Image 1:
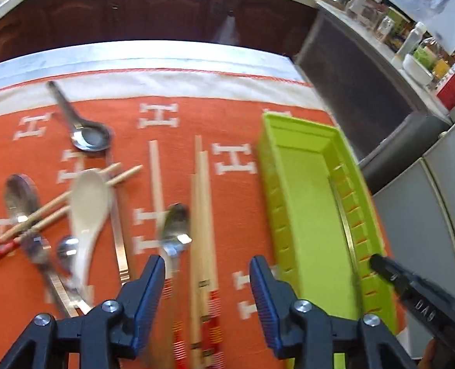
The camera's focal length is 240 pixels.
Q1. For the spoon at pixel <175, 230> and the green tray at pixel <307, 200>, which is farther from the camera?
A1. The green tray.

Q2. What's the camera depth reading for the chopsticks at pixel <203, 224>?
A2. Approx. 8.5 inches.

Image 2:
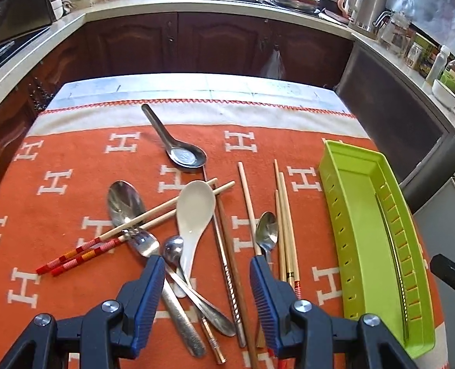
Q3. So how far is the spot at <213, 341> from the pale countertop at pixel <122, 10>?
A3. Approx. 37.5 inches.

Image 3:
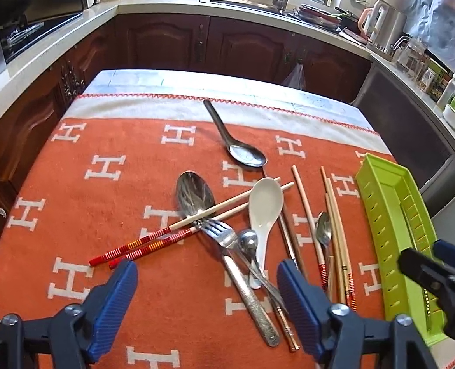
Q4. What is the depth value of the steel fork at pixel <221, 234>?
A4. Approx. 8.9 inches.

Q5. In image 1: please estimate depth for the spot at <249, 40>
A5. Approx. 33.5 inches.

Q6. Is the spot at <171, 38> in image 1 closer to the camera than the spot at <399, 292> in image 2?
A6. No.

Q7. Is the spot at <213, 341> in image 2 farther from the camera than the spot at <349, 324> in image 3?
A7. Yes.

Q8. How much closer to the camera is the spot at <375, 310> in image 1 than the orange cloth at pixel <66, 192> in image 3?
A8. 1.7 inches.

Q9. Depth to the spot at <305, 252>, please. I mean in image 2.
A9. Approx. 10.1 inches.

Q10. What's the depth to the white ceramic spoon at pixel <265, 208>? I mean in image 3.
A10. Approx. 10.4 inches.

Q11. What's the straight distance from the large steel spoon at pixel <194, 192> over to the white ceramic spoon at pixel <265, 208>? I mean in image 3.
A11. Approx. 3.1 inches.

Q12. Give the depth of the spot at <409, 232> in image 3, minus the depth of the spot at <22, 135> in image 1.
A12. 3.8 inches.

